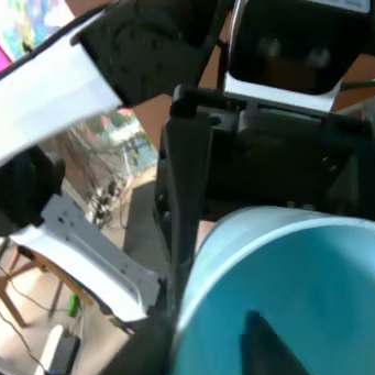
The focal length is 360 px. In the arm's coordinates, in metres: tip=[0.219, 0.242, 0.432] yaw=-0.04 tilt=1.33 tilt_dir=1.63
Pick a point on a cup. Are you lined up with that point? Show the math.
Cup: pixel (328, 308)
Spot straight below the gripper: (203, 328)
Error right in the picture ≈ 0.033 m
Error up in the picture ≈ 0.026 m
Picture right, in the arm's axes = (cos(yaw), sin(yaw)) = (cos(-0.04), sin(-0.04)) = (0.999, -0.040)
Picture up, in the arm's axes = (-sin(yaw), cos(yaw)) = (0.040, 0.999)
Move = error right × picture right + error up × picture up = 0.033 × (0.999, -0.040) + 0.026 × (0.040, 0.999) = (0.034, 0.025) m
New position = tip + move = (0.219, 0.242) + (0.034, 0.025) = (0.253, 0.267) m
Length of the move = √(0.034² + 0.025²) = 0.042 m
Lined up (within 0.02 m)? 0.042 ≥ 0.02, so no
